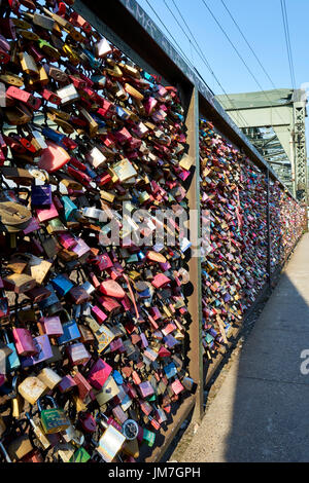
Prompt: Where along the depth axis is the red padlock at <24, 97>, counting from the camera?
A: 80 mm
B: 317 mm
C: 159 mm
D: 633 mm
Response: D

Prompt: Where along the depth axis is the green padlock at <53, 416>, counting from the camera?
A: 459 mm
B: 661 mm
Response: B

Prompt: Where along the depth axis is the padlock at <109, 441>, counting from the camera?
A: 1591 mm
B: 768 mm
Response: B

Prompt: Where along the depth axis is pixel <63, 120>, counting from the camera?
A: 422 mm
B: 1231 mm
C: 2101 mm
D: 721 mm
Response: D

